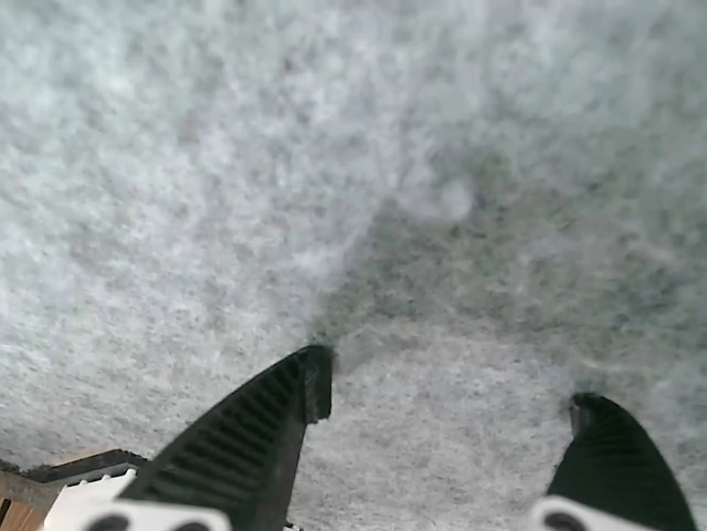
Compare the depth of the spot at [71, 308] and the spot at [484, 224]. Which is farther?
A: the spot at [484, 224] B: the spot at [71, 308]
B
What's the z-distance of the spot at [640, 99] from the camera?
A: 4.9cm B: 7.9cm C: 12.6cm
B
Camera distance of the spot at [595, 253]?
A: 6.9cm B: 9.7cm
B
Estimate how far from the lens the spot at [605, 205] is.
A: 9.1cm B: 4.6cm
A
